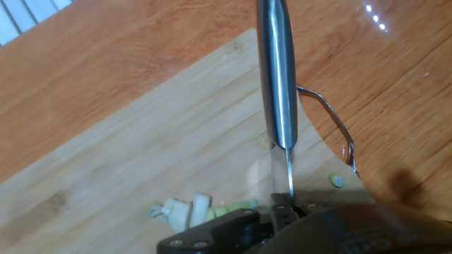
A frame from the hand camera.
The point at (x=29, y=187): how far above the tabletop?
It's 1.5 centimetres up.
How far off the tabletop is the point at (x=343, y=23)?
It's 0.0 centimetres up.
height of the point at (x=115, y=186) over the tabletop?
It's 1.5 centimetres up.
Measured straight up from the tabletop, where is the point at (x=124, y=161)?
It's 1.5 centimetres up.
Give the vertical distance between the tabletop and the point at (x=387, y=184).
Its height is 0.0 centimetres.
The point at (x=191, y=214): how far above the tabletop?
Its height is 1.8 centimetres.
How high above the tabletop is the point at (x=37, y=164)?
Its height is 1.6 centimetres.
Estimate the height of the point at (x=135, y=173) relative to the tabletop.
Its height is 1.5 centimetres.
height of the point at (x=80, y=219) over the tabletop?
It's 1.5 centimetres up.
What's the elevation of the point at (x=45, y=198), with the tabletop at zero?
It's 1.5 centimetres up.
